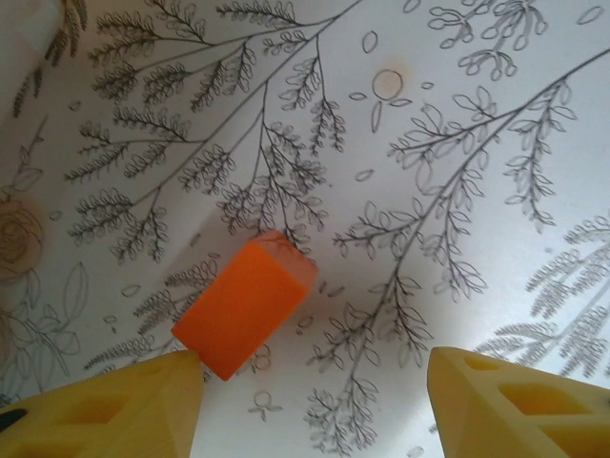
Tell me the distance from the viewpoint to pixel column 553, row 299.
That's 111 millimeters.
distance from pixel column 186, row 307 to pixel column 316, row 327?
Looks like 44 millimeters.
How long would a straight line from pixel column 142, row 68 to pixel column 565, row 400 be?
I get 140 millimeters.
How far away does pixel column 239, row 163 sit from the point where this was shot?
About 118 millimeters from the camera.
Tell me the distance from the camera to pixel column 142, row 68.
Approximately 119 millimeters.
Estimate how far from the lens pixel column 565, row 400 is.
Maybe 66 millimeters.
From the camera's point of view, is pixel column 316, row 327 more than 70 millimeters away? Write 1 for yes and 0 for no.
1
